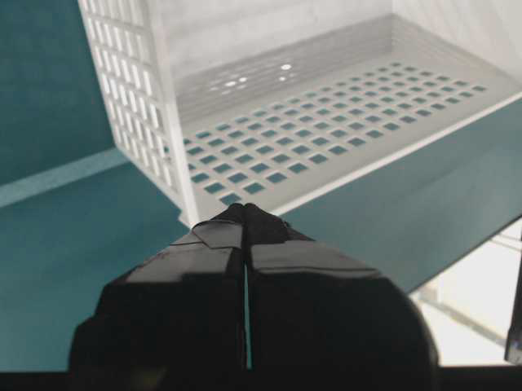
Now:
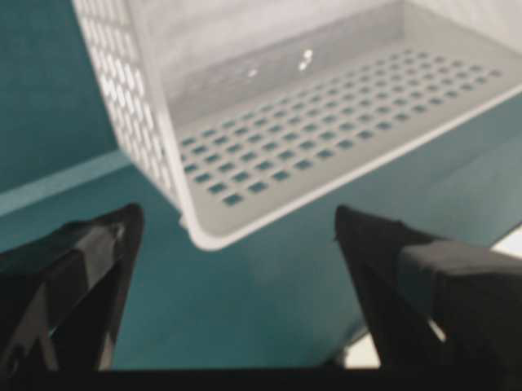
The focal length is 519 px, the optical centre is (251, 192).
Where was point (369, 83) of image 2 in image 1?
[359, 93]
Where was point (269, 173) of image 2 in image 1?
[265, 175]
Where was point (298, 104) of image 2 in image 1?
[291, 110]
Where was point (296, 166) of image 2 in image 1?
[290, 169]
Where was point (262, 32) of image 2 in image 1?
[258, 40]
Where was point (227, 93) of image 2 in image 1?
[222, 97]
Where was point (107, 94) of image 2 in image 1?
[107, 92]
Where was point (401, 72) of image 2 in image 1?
[390, 84]
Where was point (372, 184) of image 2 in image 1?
[356, 192]
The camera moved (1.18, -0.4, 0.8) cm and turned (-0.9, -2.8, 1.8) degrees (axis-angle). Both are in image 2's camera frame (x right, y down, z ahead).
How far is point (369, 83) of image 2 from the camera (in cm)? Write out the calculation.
Same point in image 1: (359, 93)
Lens distortion: small
Without the rotation = (359, 93) rotated by (0.9, 2.8, -1.8) degrees = (383, 80)
Shift in x = 383 − 369 = 14 px
Pixels from centre = 383 − 251 = 132 px
Depth = (focal length × move right − pixels from centre × move ahead) ÷ shift = (519 × 1.18 − 132 × 0.8) ÷ 14 = (612.42 − 105.6) ÷ 14 = 506.82 ÷ 14 = 36.2 cm
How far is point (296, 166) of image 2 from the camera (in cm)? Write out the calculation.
Same point in image 1: (290, 169)
Lens distortion: small
Without the rotation = (290, 169) rotated by (0.9, 2.8, -1.8) degrees = (315, 159)
Shift in x = 315 − 296 = 19 px
Pixels from centre = 315 − 251 = 64 px
Depth = (focal length × move right − pixels from centre × move ahead) ÷ shift = (519 × 1.18 − 64 × 0.8) ÷ 19 = (612.42 − 51.2) ÷ 19 = 561.22 ÷ 19 = 29.5 cm
